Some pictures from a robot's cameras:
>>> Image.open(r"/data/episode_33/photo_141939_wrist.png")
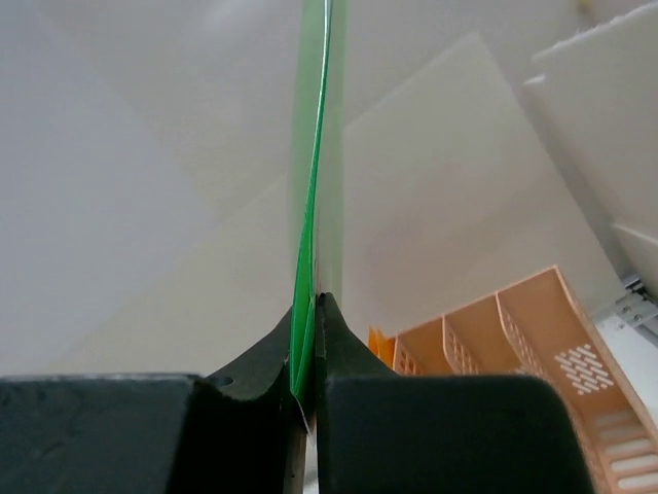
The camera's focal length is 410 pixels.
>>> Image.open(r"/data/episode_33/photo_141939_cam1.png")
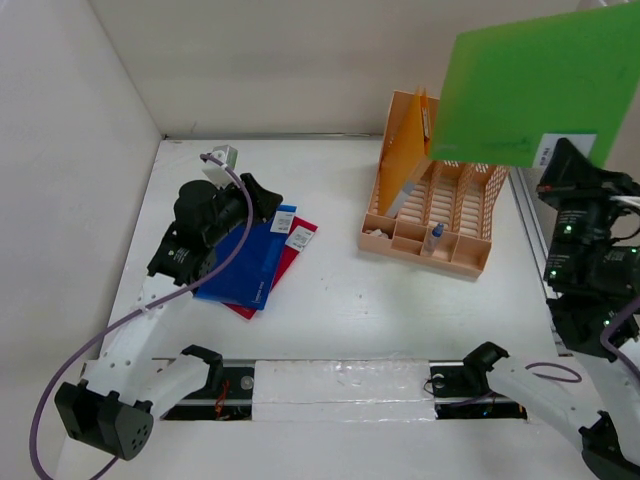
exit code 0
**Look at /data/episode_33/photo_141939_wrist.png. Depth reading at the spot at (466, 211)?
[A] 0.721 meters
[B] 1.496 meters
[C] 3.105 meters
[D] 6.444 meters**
[A] 0.721 meters

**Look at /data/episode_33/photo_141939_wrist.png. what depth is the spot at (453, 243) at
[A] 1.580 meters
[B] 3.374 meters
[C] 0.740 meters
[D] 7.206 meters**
[C] 0.740 meters

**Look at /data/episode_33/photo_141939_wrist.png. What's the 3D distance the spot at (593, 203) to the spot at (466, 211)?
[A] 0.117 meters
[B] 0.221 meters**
[B] 0.221 meters

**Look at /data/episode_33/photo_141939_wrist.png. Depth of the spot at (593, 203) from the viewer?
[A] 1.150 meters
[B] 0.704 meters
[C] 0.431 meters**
[B] 0.704 meters

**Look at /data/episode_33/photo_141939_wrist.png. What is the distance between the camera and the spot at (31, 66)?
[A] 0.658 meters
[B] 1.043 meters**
[A] 0.658 meters

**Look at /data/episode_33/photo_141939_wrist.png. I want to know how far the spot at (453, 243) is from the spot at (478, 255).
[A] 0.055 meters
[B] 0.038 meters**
[A] 0.055 meters

